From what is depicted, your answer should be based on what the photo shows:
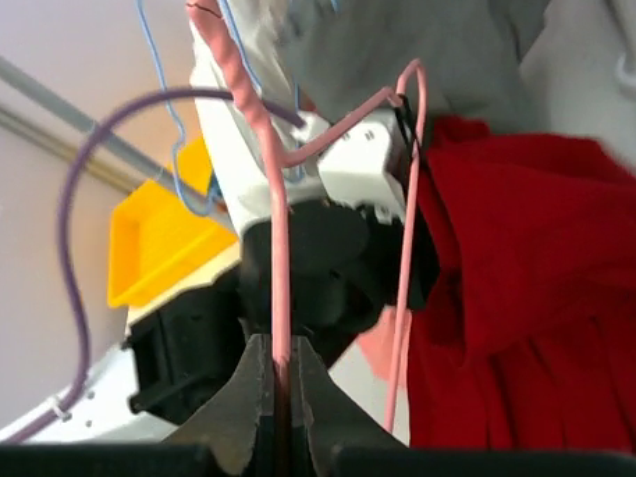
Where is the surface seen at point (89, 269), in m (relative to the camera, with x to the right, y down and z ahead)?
(-0.464, 0.062, 1.081)

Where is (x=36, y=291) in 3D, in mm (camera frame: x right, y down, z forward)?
(-519, 97, 971)

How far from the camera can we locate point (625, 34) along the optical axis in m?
0.58

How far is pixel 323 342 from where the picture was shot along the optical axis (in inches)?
13.06

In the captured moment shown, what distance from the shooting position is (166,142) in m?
1.12

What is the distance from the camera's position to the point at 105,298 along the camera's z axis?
108.7 centimetres

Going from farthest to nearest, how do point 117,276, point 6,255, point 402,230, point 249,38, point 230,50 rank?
point 117,276 → point 6,255 → point 249,38 → point 402,230 → point 230,50

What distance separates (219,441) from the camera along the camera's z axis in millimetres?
75

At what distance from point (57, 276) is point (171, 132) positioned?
0.36 meters

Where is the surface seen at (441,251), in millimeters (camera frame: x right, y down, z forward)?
(85, 9, 382)

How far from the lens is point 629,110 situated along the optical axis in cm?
61.2

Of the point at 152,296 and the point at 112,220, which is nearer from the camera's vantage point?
the point at 152,296

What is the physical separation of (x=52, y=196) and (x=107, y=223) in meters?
0.13

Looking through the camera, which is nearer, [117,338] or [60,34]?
[60,34]

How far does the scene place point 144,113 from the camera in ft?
3.42

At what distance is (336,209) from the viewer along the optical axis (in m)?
0.32

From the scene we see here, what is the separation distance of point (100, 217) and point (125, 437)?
0.91 metres

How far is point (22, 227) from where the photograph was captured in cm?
98.9

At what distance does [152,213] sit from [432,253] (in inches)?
35.27

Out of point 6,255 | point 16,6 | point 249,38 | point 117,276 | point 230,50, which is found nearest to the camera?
point 230,50

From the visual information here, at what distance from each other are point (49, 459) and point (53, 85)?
42.82 inches

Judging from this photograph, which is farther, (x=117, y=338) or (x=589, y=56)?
(x=117, y=338)

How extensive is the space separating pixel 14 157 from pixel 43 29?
273 mm
